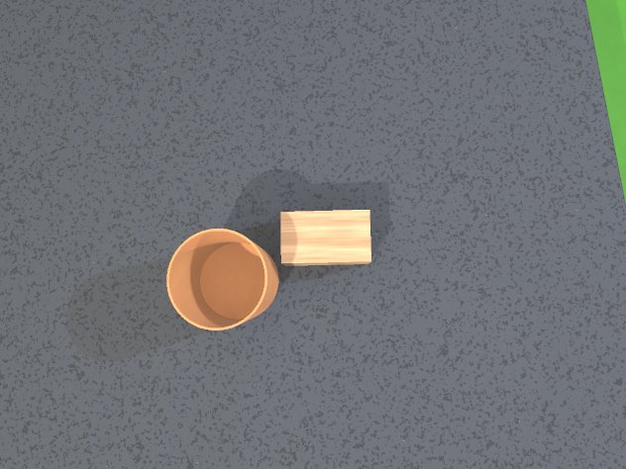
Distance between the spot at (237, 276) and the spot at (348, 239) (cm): 9.6
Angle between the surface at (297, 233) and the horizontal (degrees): 0
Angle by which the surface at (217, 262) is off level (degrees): 0
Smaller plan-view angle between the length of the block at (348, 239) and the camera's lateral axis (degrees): 1
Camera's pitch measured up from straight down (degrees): 7
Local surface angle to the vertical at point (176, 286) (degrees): 1
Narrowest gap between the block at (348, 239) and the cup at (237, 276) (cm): 0.7
